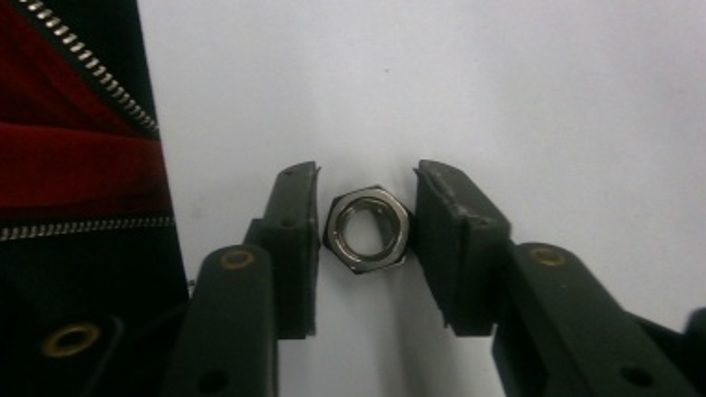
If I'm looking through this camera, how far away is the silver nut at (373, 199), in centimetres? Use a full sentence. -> Measured from the camera, the silver nut at (373, 199) is 9.3 centimetres away.
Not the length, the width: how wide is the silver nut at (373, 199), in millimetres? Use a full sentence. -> A gripper closing on the silver nut at (373, 199) needs an opening of about 21 millimetres.
